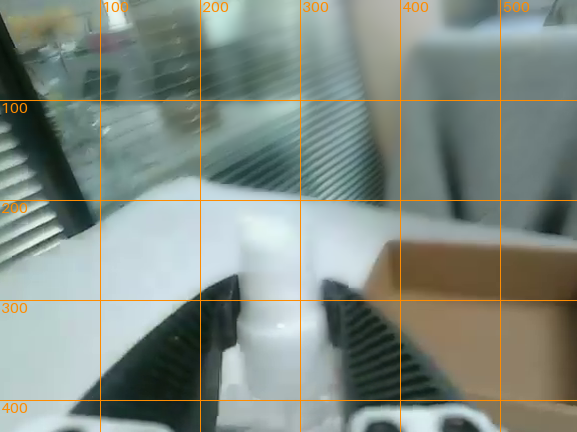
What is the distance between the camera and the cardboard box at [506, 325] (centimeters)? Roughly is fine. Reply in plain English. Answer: I'd estimate 39 cm.
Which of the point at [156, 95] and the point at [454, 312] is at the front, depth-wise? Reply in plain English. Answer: The point at [454, 312] is closer.
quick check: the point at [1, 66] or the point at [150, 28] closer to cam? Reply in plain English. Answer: Going with the point at [1, 66].
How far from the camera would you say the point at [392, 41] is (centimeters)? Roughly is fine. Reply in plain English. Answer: Looks like 111 cm.
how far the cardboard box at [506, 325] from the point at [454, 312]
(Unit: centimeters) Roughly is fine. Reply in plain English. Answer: roughly 4 cm
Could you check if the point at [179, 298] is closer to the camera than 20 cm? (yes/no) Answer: No
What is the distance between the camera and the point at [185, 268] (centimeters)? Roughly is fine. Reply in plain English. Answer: Close to 58 cm.
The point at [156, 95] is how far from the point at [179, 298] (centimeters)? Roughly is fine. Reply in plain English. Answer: Best guess: 45 cm.
